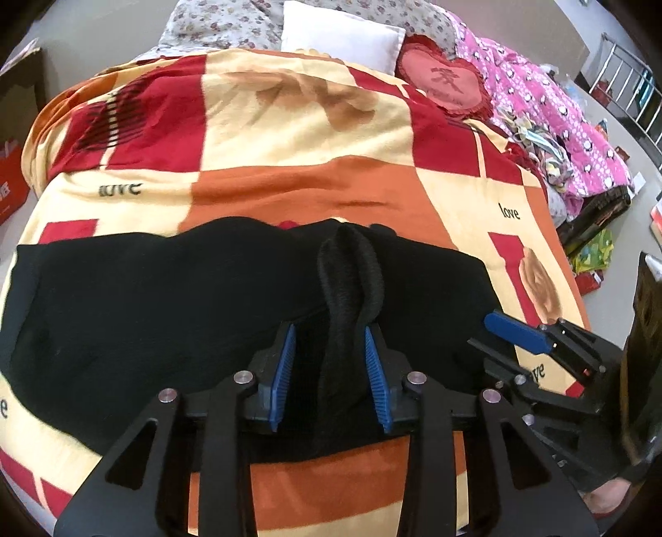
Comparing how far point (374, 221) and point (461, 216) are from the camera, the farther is point (461, 216).
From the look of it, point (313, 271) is 14.7 centimeters from the camera.
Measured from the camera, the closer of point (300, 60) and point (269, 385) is point (269, 385).
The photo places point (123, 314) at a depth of 11.4 centimeters.
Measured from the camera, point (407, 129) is 28.3 centimeters away.
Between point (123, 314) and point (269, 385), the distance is 11.0 centimeters.
